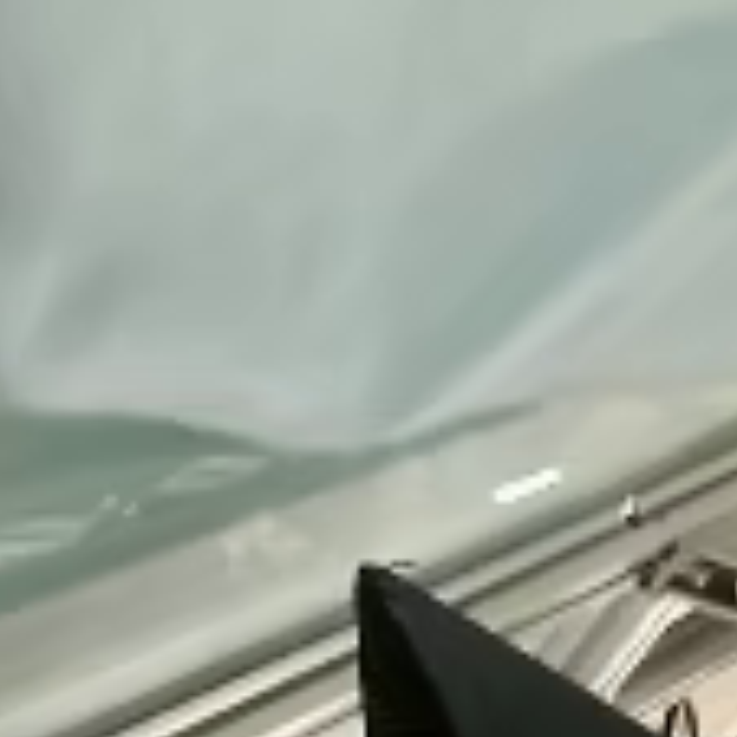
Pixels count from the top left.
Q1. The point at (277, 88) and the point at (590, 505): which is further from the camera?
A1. point at (590, 505)

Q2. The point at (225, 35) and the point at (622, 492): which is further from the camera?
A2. point at (622, 492)

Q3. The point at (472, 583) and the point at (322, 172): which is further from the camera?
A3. point at (472, 583)

